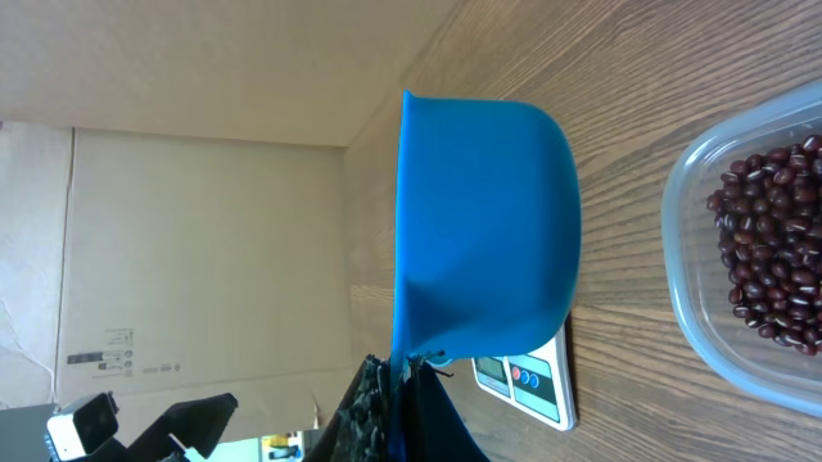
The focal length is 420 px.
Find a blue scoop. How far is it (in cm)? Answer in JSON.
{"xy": [489, 217], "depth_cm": 9.9}
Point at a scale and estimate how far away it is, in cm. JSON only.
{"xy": [532, 374], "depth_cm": 37.8}
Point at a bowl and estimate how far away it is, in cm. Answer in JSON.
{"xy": [766, 367], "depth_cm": 17.4}
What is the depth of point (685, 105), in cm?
25.7
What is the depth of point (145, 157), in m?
0.926
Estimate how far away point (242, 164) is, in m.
1.001
